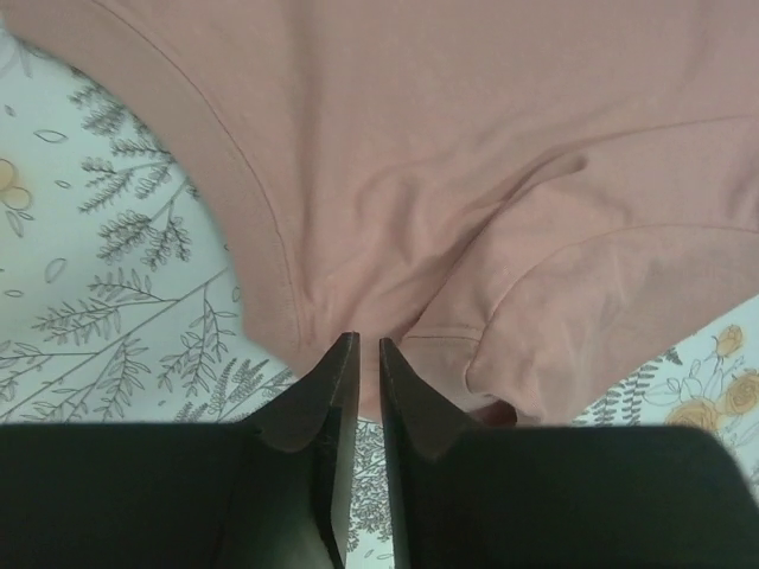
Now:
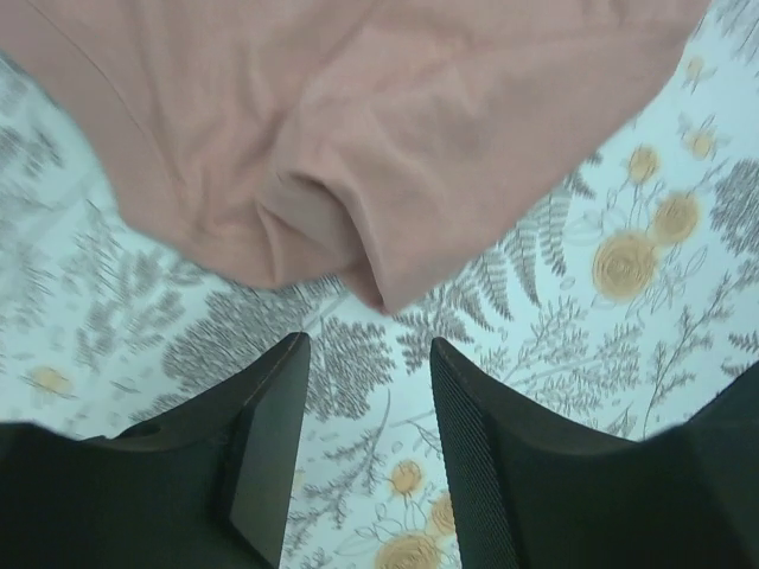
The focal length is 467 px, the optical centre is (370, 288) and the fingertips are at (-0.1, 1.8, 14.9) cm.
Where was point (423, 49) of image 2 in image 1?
[587, 216]
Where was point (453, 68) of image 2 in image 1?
[616, 253]
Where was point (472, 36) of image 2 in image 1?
[630, 213]
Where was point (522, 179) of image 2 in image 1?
[631, 348]
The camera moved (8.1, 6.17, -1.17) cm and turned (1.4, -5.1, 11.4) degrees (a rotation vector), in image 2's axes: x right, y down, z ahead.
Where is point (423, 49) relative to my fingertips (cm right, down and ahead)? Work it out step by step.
Match in image 1: (587, 216)
Lens distortion: small
Corrected for the turn = (587, 216) rotated by (-1.4, 5.1, -11.4) degrees = (620, 177)
Disparity in x = 620 − 423 = 197 px
Pixels from centre = 620 − 370 = 250 px
Depth = (focal length × move right − pixels from centre × move ahead) / disparity = (467 × 8.1 − 250 × (-1.17)) / 197 = (3782.7 − (-292.5)) / 197 = 4075.2 / 197 = 20.7 cm
Right of the camera = (x − centre x) × depth / focal length = (423 − 370) × 20.7 / 467 = 2.3 cm
Down from the camera = (y − centre y) × depth / focal length = (49 − 288) × 20.7 / 467 = -10.6 cm
From the fingertips = (right, down, depth) − fingertips = (2.3, -10.6, 20.7) − (-0.1, 1.8, 14.9) = (2.4, -12.4, 5.8) cm
Between the fingers? no
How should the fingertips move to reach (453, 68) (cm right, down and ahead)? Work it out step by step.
Match in image 1: (616, 253)
Lens distortion: small
Corrected for the turn = (616, 253) rotated by (-1.4, 5.1, -11.4) degrees = (659, 208)
Disparity in x = 659 − 453 = 206 px
Pixels from centre = 659 − 370 = 289 px
Depth = (focal length × move right − pixels from centre × move ahead) / disparity = (467 × 8.1 − 289 × (-1.17)) / 206 = (3782.7 − (-338.13)) / 206 = 4120.83 / 206 = 20.0 cm
Right of the camera = (x − centre x) × depth / focal length = (453 − 370) × 20.0 / 467 = 3.6 cm
Down from the camera = (y − centre y) × depth / focal length = (68 − 288) × 20.0 / 467 = -9.4 cm
From the fingertips = (right, down, depth) − fingertips = (3.6, -9.4, 20.0) − (-0.1, 1.8, 14.9) = (3.7, -11.2, 5.1) cm
Between the fingers? no
